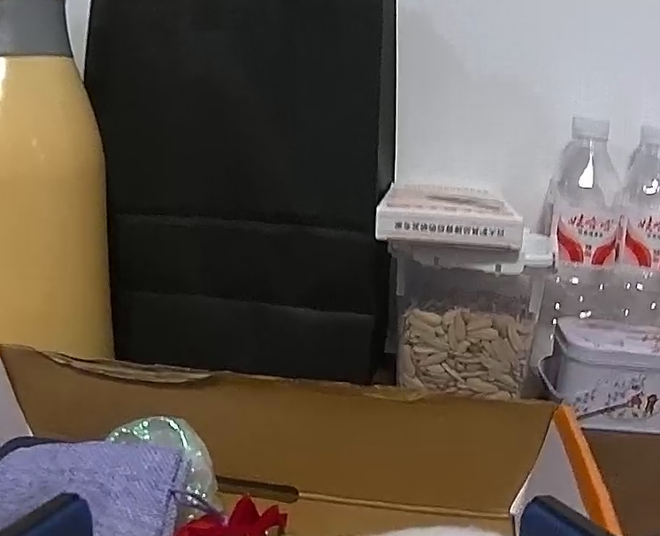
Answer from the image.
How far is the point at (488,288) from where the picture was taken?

0.455 metres

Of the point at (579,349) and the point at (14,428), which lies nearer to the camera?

the point at (14,428)

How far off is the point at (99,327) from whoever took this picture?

0.451 metres

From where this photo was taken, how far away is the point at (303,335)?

0.497 metres

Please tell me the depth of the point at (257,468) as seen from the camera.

0.347 metres

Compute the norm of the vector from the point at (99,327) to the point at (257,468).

0.177 metres

